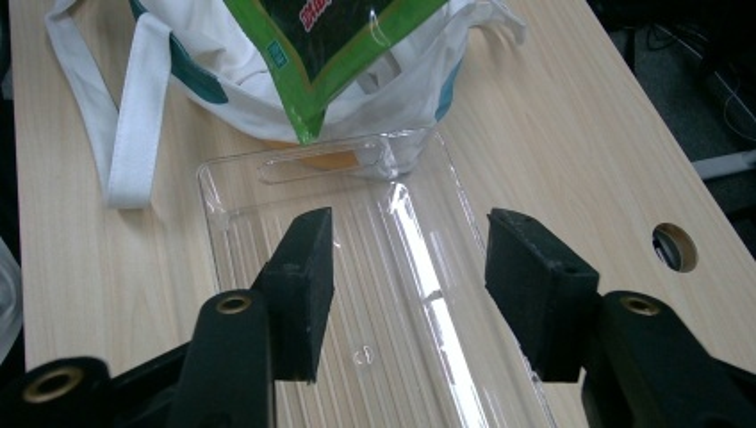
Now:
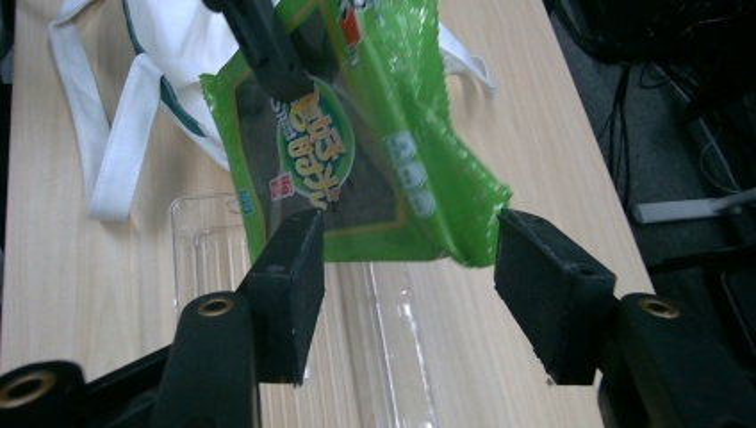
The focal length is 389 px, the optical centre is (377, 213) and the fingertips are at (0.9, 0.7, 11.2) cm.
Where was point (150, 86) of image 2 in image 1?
[158, 50]
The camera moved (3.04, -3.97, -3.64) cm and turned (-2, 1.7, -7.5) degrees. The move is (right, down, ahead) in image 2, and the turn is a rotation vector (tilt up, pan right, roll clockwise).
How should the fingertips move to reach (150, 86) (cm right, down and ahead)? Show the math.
Same point in image 1: (158, 50)
Lens distortion: small
With the camera's turn undone = (158, 50) rotated by (2, -1.7, 7.5) degrees = (164, 2)
Shift in y = 2 - 86 = -84 px
Pixels from centre = 2 - 213 = -211 px
Depth = (focal length * move down - pixels from centre * move ahead) / shift = (389 * (-3.97) - (-211) * (-3.64)) / (-84) = (-1544.33 - 768.04) / (-84) = -2312.37 / (-84) = 27.5 cm
Right of the camera ~ -16.2 cm
Down from the camera ~ -9.1 cm
Offset = (right, down, depth) - fingertips = (-16.2, -9.1, 27.5) - (0.9, 0.7, 11.2) = (-17.1, -9.8, 16.3) cm
Between the fingers? no
